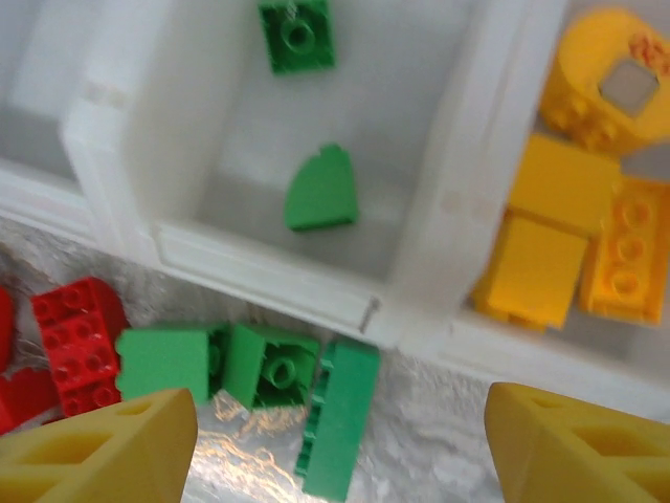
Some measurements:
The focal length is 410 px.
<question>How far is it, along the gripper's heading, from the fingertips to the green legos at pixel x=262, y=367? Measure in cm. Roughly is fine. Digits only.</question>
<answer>7</answer>
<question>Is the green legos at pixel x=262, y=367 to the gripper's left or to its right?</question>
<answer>left</answer>
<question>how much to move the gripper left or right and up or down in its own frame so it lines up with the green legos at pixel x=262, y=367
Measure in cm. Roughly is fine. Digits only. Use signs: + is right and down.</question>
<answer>-3, 5</answer>
